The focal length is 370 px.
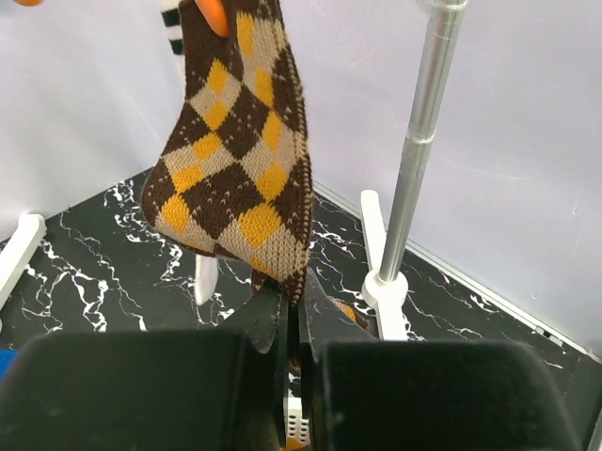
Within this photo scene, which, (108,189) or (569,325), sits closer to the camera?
(569,325)

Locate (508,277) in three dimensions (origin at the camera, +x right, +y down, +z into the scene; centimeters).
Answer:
(30.1, 7.1, 53.1)

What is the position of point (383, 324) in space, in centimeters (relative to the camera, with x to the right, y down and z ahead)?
(10.0, 11.8, 45.3)

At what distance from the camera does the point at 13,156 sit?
0.50 metres

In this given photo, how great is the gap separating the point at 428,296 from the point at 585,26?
337 mm

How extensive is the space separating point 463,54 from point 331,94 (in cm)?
21.6

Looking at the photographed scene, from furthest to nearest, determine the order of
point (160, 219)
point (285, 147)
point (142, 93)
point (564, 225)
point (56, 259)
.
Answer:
point (142, 93)
point (56, 259)
point (564, 225)
point (160, 219)
point (285, 147)

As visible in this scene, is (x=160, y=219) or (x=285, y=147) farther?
(x=160, y=219)

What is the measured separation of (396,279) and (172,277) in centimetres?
30.7

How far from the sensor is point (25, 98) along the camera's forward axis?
0.48 metres

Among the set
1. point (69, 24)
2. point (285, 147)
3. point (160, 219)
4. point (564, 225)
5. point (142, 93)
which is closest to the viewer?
point (285, 147)

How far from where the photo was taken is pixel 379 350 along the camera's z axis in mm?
36

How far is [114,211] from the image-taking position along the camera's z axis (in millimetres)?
598

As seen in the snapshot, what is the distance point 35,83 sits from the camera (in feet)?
1.56

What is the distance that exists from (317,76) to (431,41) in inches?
13.76

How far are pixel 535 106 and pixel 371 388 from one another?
0.46 m

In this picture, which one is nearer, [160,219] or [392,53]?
[160,219]

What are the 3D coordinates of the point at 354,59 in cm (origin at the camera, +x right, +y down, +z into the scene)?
(7.3, -24.0, 51.7)

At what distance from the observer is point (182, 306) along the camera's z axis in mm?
483

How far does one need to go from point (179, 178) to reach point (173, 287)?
40.9 cm

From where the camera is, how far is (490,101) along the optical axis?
42.0cm

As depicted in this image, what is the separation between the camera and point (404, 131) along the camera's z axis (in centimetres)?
52.3

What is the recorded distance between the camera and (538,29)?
0.35m
